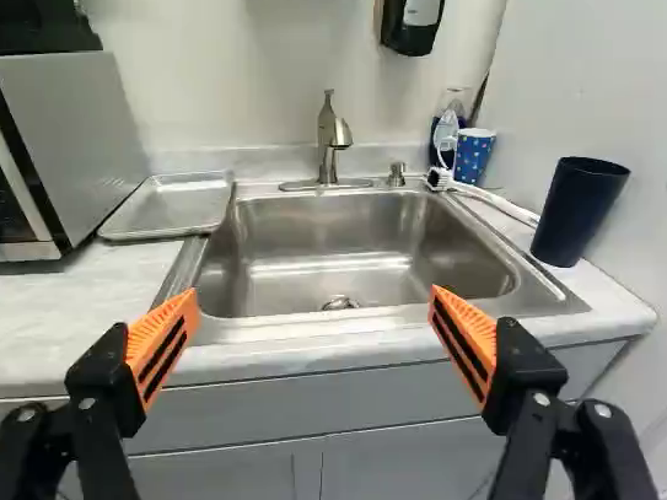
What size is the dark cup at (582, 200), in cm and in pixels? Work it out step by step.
Physical span ≈ 18.3 cm
Edges: (560, 267), (596, 159)
Apparent span = √((596 − 560)² + (267 − 159)²) = 114 px
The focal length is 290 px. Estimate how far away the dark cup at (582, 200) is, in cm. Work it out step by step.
Distance = focal length × physical span / apparent span = 290 × 18.3 / 114 = 46.6 cm
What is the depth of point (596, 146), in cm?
48.3
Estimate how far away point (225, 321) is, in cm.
40.0
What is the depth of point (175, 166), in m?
0.816
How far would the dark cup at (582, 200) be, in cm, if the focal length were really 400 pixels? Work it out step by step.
Distance = focal length × physical span / apparent span = 400 × 18.3 / 114 = 64.2 cm
